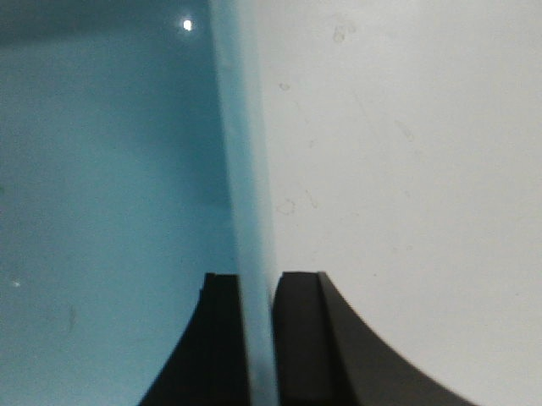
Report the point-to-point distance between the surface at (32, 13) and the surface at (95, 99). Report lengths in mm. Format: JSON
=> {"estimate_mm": 44}
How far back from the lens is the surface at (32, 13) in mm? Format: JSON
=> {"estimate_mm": 179}
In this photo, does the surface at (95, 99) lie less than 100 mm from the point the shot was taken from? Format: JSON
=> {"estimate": false}
